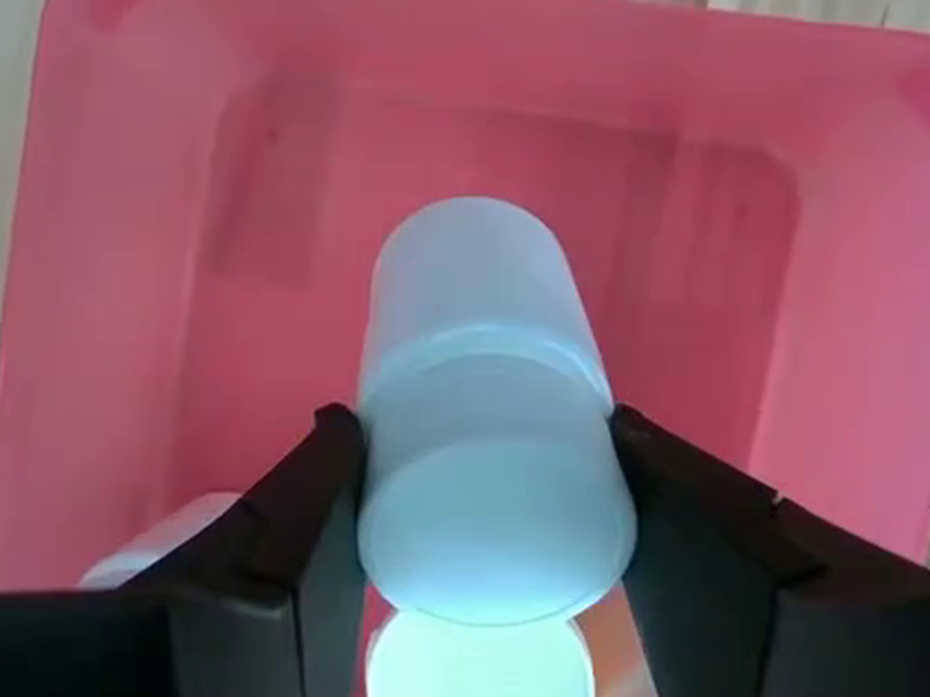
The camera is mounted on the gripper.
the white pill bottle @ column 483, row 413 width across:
3.5 cm
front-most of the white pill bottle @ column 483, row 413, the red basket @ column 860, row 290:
the white pill bottle
